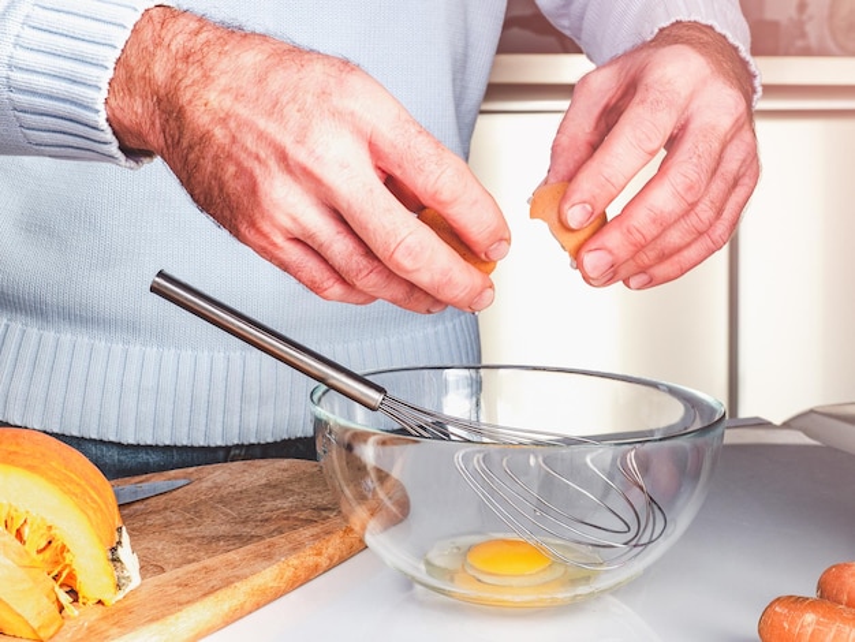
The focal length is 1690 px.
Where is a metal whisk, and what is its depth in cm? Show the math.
Location: (478, 463)
Opposite edges: (155, 279), (650, 541)
Apparent span = √((650 − 155)² + (541 − 279)²) = 560 px
True span ≈ 26.0 cm
Depth = focal length × true span / apparent span = 1690 × 26.0 / 560 = 78.5 cm
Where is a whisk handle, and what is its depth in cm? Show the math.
Location: (271, 342)
Opposite edges: (153, 282), (380, 402)
Apparent span = √((380 − 153)² + (402 − 282)²) = 257 px
True span ≈ 12.3 cm
Depth = focal length × true span / apparent span = 1690 × 12.3 / 257 = 80.9 cm
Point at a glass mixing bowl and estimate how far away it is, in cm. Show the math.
Location: (521, 489)
Opposite edges: (332, 481), (709, 477)
Apparent span = √((709 − 332)² + (481 − 477)²) = 377 px
True span ≈ 17.5 cm
Depth = focal length × true span / apparent span = 1690 × 17.5 / 377 = 78.4 cm
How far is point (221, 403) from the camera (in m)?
1.145
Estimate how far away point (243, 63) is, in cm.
81.0
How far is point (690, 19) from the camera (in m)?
1.102
